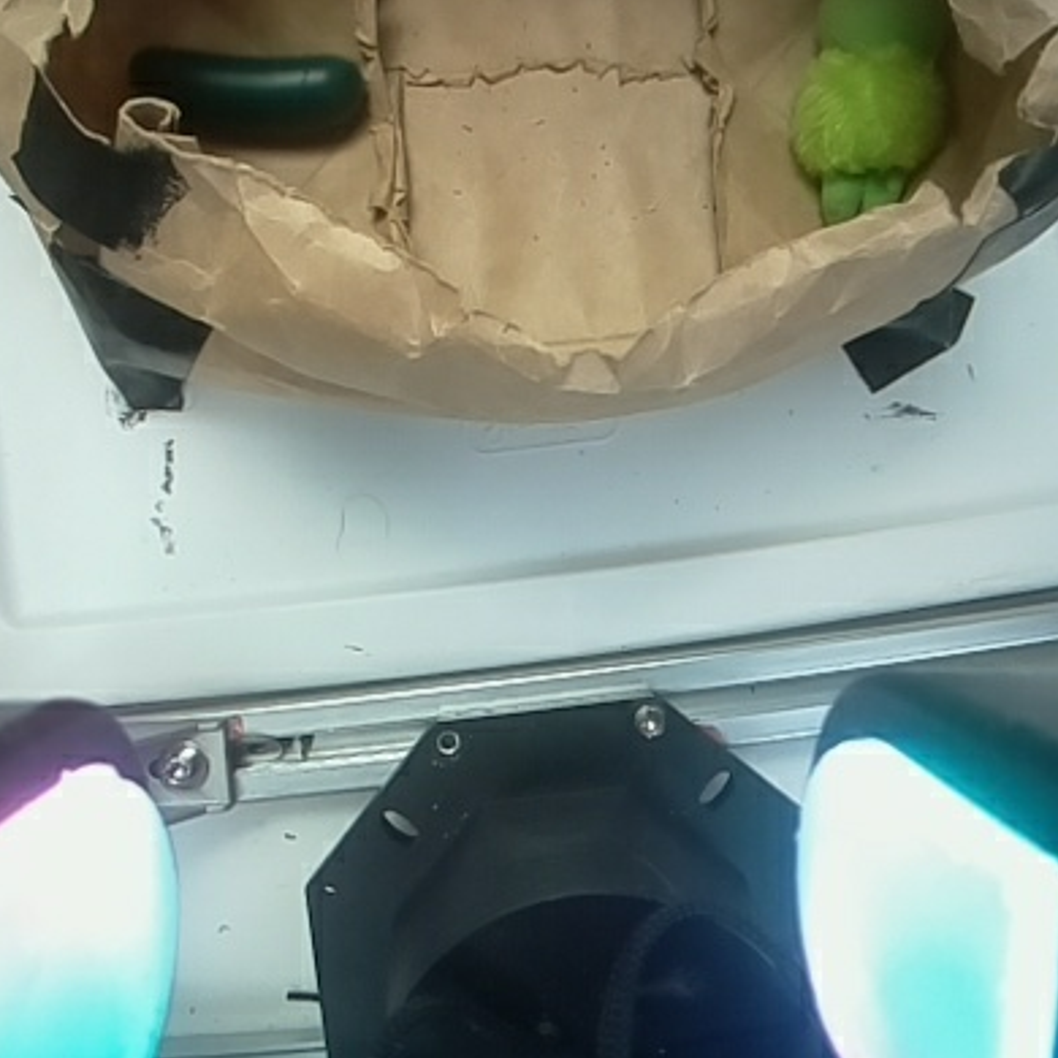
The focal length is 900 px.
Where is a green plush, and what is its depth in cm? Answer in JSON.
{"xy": [872, 104], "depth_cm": 26.0}
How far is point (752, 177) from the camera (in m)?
0.289
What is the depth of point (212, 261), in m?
0.176
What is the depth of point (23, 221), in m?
0.297
